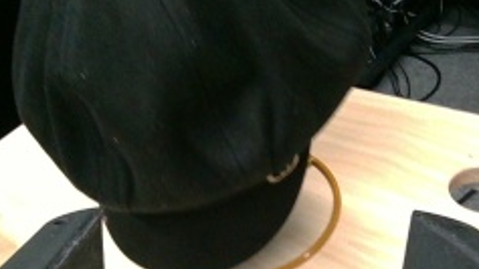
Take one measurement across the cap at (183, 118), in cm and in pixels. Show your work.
Physical size ~ 17.1 cm
Endpoints: (21, 118), (328, 118)
Apparent size = 328 - 21 = 307 px
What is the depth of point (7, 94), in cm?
119.0
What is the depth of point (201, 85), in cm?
20.2
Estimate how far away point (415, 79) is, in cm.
148.2
